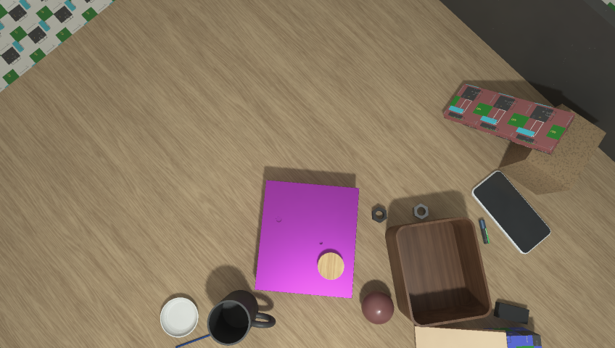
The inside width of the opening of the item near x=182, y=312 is 6.5 cm.
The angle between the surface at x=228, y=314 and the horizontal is 0 deg.
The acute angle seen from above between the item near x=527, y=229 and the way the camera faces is 39 deg.
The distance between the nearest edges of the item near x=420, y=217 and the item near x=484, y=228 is 9.8 cm.
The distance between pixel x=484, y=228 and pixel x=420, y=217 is 12.0 cm.
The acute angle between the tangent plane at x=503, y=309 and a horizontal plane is 0 deg.
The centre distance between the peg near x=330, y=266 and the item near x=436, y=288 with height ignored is 18.2 cm.
